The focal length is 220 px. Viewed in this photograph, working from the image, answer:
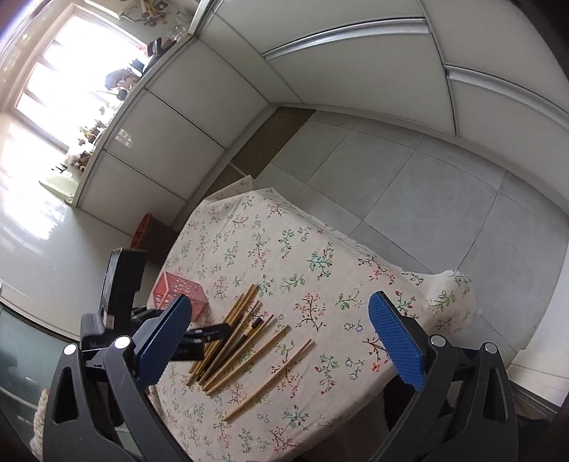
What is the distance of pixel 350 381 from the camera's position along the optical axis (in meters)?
0.212

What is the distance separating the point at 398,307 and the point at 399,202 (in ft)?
1.361

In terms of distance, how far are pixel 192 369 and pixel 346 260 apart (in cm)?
39.3

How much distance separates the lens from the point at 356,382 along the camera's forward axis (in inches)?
8.14

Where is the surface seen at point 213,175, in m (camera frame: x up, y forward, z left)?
(0.378, 1.304, 0.423)

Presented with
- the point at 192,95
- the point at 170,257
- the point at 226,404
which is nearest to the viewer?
the point at 226,404

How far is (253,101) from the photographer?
1.153 metres

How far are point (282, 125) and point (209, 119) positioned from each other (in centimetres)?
42.1

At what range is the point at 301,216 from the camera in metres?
0.398

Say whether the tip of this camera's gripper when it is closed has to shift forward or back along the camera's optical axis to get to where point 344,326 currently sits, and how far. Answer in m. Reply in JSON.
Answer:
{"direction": "forward", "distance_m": 0.122}

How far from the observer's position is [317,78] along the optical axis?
2.119 feet

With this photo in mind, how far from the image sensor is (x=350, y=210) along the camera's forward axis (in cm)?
63.8

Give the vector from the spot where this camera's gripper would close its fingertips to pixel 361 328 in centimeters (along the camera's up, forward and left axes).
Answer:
(-7.7, 10.8, -9.7)

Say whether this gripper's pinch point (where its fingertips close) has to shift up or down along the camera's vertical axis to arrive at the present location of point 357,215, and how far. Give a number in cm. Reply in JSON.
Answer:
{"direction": "up", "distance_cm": 9.2}

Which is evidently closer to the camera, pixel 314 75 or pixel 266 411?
pixel 266 411

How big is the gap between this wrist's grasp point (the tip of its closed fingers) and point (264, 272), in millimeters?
252

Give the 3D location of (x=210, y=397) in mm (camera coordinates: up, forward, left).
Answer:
(-318, 326, 138)

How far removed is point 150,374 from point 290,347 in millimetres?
255

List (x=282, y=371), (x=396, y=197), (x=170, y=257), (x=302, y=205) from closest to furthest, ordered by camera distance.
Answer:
1. (x=282, y=371)
2. (x=396, y=197)
3. (x=170, y=257)
4. (x=302, y=205)

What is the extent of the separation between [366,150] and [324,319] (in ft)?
2.063

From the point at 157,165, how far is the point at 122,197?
292mm

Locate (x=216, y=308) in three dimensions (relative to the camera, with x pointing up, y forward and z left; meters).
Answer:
(-0.151, 0.421, 0.133)

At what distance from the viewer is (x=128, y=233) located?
1.178 metres

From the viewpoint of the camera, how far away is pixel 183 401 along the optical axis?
364 millimetres

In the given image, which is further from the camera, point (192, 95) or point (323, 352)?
point (192, 95)

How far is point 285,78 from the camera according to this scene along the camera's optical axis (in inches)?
31.31

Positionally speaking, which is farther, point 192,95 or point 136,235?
point 136,235
